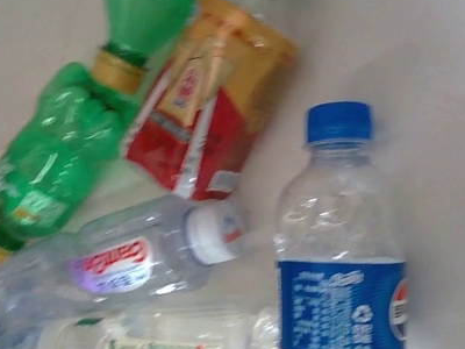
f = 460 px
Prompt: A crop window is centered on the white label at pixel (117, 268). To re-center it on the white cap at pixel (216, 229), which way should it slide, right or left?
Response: Right

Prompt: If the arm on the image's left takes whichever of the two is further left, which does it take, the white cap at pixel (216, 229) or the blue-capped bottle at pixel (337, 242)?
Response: The white cap

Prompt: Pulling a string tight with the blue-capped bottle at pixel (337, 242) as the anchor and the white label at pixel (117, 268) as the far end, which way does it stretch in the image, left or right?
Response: Left

